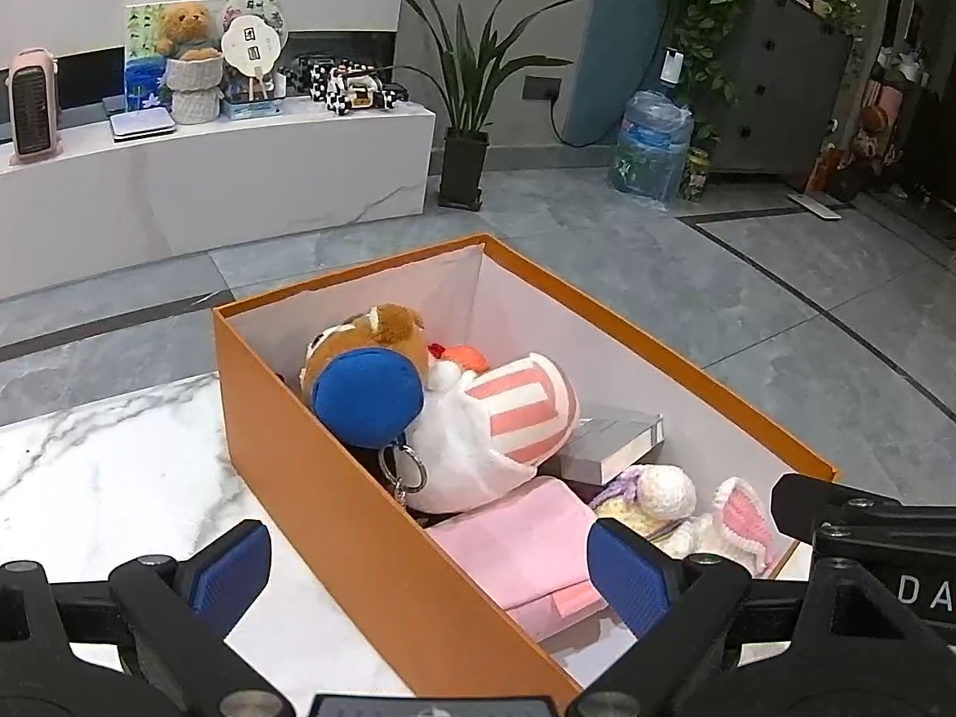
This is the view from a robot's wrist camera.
pink pouch position in the image ... (x=528, y=549)
crocheted bunny pixel ... (x=666, y=494)
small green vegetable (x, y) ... not in view
can see the white TV bench ... yes
potted plant (x, y) ... (x=471, y=109)
